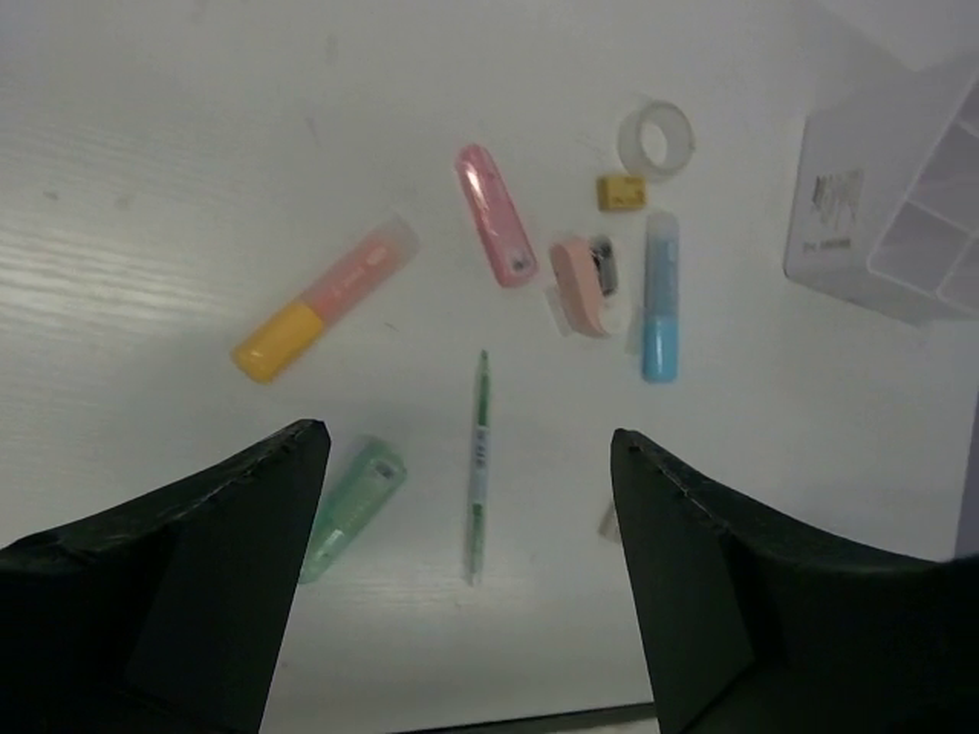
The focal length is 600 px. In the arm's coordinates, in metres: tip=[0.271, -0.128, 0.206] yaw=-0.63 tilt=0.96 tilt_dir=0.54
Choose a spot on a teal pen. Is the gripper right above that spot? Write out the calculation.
Teal pen: pixel (481, 431)
Where the gripper would land: (303, 393)
Gap right in the picture ≈ 0.105 m
Gap up in the picture ≈ -0.026 m
Picture right, in the arm's axes = (cos(yaw), sin(yaw)) = (cos(-0.63), sin(-0.63)) = (0.808, -0.589)
Picture up, in the arm's axes = (-sin(yaw), cos(yaw)) = (0.589, 0.808)
Move = gap right * picture right + gap up * picture up = 0.105 * (0.808, -0.589) + (-0.026) * (0.589, 0.808) = (0.070, -0.083) m
Goal = tip + move = (0.271, -0.128) + (0.070, -0.083) = (0.341, -0.211) m
Distance to move = sqrt(0.070^2 + (-0.083)^2) = 0.109 m
Lined up (within 0.02 m)? 0.109 >= 0.02, so no
